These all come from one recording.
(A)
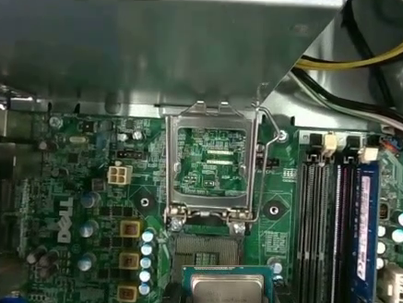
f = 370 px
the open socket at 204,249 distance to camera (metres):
0.209
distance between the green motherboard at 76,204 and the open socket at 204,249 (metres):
0.079
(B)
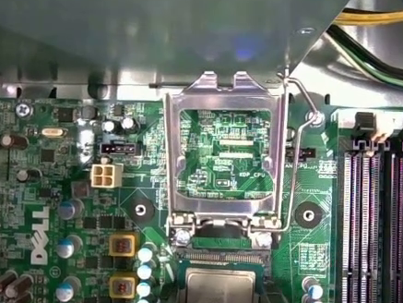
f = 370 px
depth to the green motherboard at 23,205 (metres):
0.169
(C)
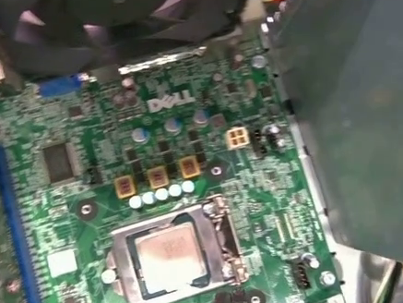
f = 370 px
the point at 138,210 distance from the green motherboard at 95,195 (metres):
0.026
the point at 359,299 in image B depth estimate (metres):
0.157
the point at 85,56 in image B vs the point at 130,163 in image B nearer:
point at 85,56 in image B
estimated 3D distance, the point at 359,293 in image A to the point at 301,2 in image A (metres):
0.169
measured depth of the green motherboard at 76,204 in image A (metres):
0.215
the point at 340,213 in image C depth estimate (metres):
0.203
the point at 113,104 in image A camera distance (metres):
0.223
